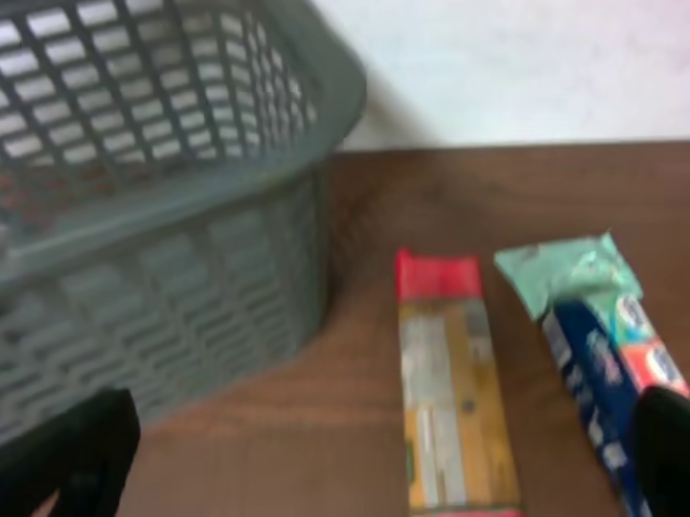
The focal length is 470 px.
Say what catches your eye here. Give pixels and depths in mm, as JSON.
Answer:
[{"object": "white wall", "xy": [578, 72], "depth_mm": 506}]

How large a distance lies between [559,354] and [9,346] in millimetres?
398

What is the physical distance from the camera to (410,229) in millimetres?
532

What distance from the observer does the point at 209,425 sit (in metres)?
0.43

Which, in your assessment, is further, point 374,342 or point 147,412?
point 374,342

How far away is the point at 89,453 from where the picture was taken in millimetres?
84

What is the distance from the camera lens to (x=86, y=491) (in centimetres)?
8.8

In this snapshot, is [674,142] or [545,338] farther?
[674,142]

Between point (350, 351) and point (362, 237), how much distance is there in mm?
138

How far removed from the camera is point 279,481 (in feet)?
1.29

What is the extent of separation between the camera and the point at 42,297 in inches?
8.96

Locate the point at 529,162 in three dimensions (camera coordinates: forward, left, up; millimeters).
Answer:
(575, -236, 122)

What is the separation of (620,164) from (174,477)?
0.60m

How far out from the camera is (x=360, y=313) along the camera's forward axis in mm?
476

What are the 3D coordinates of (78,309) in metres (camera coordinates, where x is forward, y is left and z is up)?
(0.246, 0.134, -0.026)

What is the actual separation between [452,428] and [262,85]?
12.86 inches

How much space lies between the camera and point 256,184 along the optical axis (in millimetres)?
203

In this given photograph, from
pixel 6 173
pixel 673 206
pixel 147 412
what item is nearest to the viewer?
pixel 147 412
